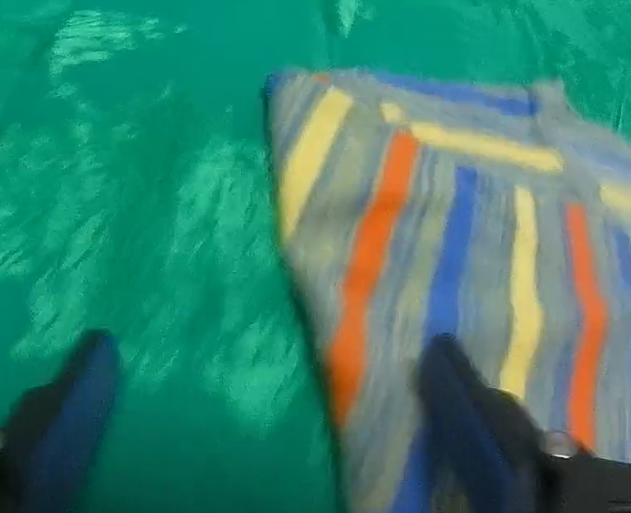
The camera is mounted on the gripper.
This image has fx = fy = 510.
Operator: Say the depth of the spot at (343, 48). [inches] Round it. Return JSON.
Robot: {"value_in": 8}
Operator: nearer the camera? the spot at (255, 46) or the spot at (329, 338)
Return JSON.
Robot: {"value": "spot at (329, 338)"}
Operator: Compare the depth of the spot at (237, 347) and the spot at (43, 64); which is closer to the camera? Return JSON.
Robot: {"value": "spot at (237, 347)"}
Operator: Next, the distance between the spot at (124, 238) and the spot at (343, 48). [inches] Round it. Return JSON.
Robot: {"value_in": 5}
